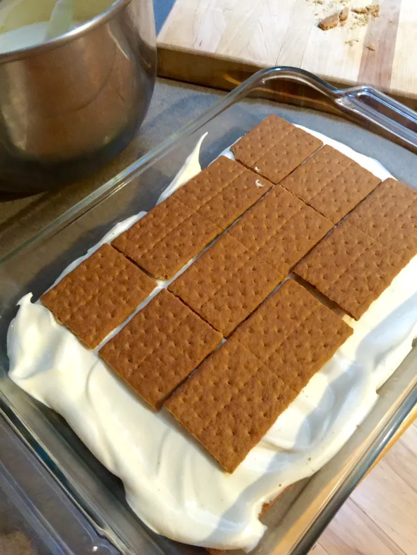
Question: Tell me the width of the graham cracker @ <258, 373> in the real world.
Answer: 5.4 cm

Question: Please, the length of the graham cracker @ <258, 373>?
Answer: 11.2 cm

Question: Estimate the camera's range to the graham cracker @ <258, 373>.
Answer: 43.1 cm

